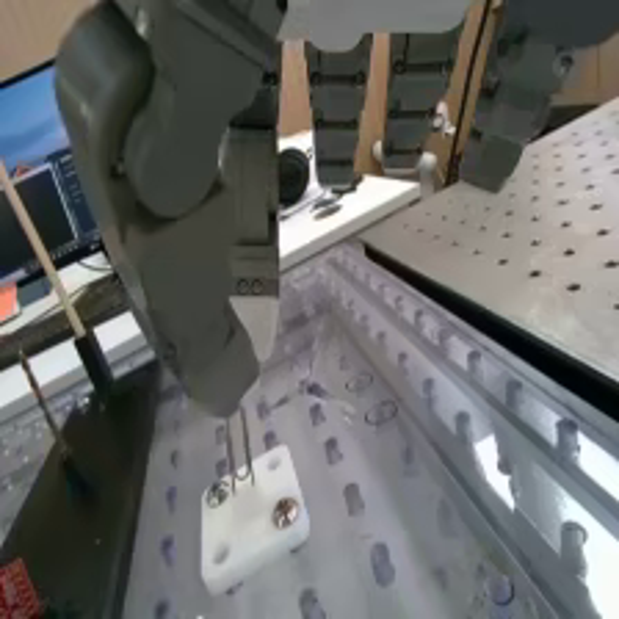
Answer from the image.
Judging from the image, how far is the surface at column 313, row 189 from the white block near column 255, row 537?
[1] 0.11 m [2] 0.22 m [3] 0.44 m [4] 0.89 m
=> 4
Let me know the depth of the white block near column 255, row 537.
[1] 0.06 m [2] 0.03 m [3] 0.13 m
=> 3
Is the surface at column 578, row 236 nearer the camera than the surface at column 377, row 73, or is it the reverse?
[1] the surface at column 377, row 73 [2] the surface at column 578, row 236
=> 2
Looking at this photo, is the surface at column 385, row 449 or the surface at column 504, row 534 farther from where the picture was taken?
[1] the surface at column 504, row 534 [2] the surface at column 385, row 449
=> 2
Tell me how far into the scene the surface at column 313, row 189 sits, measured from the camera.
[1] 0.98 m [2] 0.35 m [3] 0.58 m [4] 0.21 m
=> 1
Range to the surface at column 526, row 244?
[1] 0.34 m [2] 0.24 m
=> 2
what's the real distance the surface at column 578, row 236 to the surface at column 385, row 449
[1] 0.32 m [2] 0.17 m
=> 2
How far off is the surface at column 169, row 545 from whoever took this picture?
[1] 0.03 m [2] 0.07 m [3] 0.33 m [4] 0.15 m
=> 4
